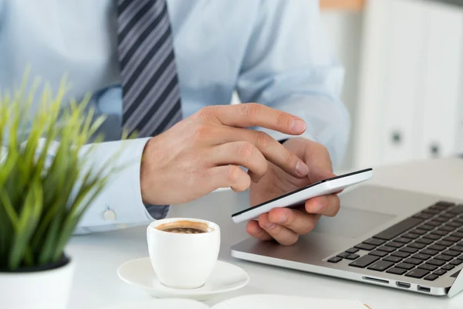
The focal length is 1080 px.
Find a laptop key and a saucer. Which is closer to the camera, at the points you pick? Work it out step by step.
Laptop key: at (398, 229), depth ≈ 112.0 cm
Saucer: at (204, 293), depth ≈ 91.0 cm
Depths: 91.0 < 112.0
Closer: saucer
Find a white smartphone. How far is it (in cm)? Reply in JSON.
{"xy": [304, 195], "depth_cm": 103.1}
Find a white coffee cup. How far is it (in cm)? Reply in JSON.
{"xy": [183, 253], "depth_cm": 91.5}
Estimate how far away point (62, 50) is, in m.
1.331
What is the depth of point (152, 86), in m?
1.250
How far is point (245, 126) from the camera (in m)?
1.088
